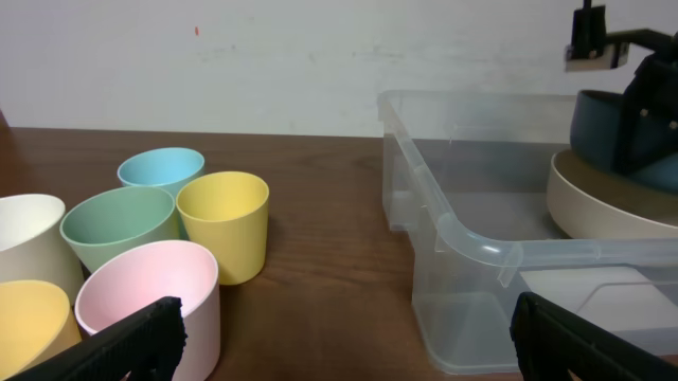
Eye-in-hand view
Prompt: Quick check: how far is pixel (x=468, y=352) from pixel (x=188, y=334) in millimeters?
Response: 187 millimeters.

Prompt: camera to pixel (x=468, y=352) distance pls
[millimeters]
Response: 241 millimeters.

Prompt: how about pixel (x=287, y=342), is it farther than 400 millimeters from the camera
Response: No.

Prompt: What's the front-to-back distance from pixel (x=34, y=232) to pixel (x=142, y=38), relative to the camera in millimeters?
Response: 242 millimeters.

Prompt: Where along the depth axis is pixel (x=617, y=354), counting from the camera in millimeters?
Response: 62 millimeters.

